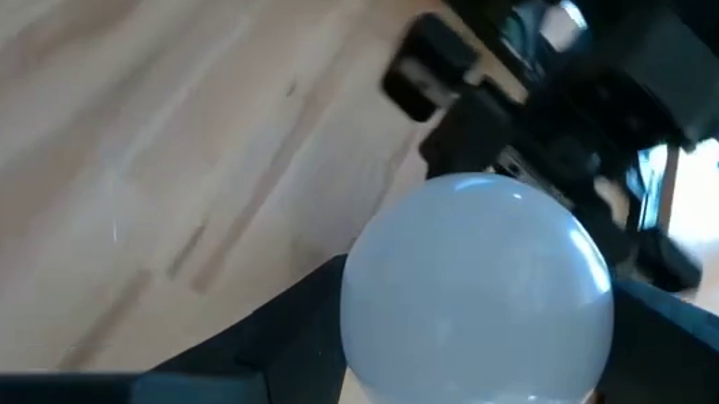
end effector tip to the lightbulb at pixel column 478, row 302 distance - 1.2 in
